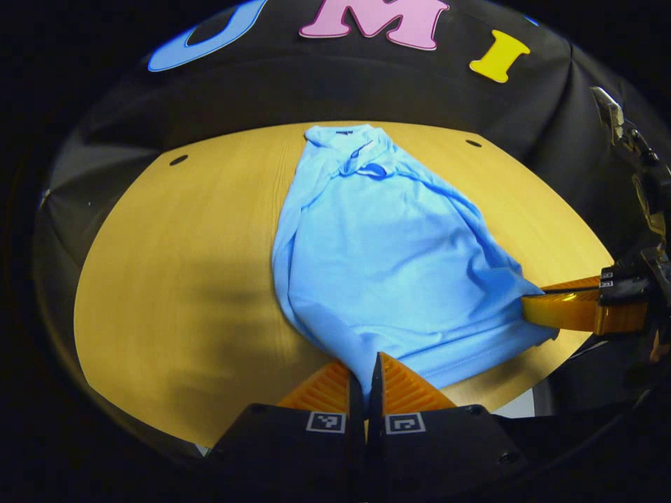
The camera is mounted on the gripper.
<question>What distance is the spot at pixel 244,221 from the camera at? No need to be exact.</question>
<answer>It's 27 cm away.</answer>
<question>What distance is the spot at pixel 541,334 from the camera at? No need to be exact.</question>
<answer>It's 13 cm away.</answer>
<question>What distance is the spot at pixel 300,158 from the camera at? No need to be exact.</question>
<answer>It's 38 cm away.</answer>
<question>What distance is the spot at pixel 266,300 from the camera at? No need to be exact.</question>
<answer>It's 20 cm away.</answer>
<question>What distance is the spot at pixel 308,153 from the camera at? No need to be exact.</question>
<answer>It's 38 cm away.</answer>
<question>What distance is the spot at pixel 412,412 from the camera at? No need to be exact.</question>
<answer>It's 6 cm away.</answer>
